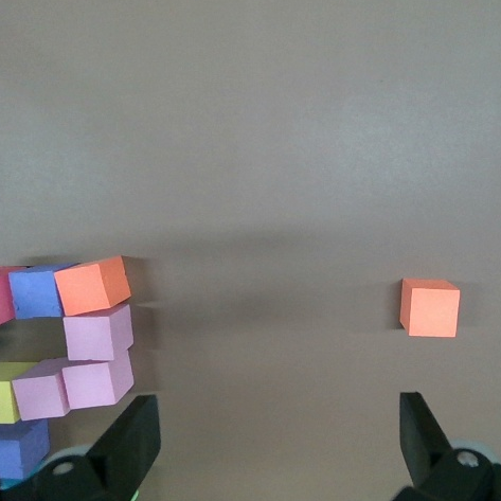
Distance from the end of the fingers to the orange block at (428, 315), please. (in cm) A rough figure will do. 38 cm.
